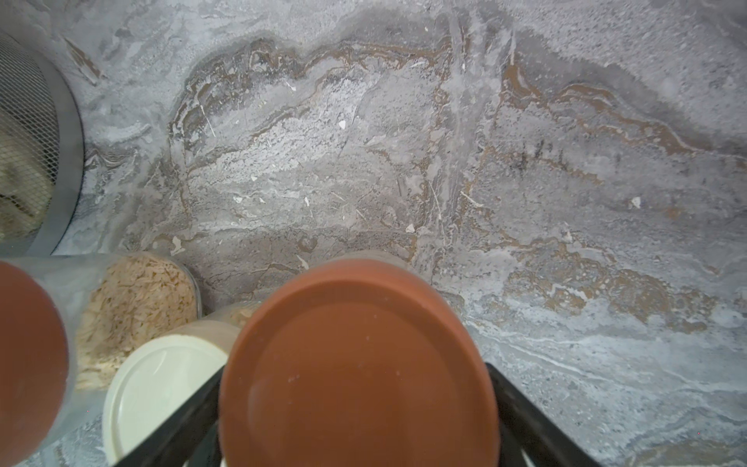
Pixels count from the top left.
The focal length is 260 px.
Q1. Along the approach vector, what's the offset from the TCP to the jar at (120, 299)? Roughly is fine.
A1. 5 cm

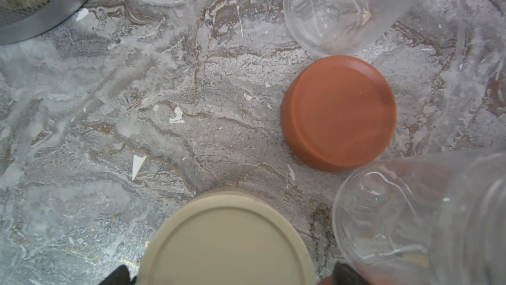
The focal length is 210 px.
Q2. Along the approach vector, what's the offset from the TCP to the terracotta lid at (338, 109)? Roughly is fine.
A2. 10 cm

